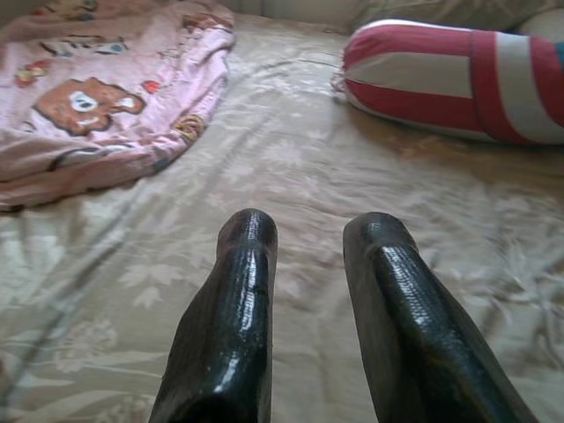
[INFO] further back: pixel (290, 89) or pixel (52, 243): Pixel (290, 89).
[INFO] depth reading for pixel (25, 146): 0.51m.
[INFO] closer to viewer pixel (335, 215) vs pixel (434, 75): Pixel (335, 215).
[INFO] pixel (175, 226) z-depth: 0.51m.
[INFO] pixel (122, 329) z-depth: 0.39m.
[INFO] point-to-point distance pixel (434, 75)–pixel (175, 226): 0.57m.
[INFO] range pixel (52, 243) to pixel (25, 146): 0.16m.
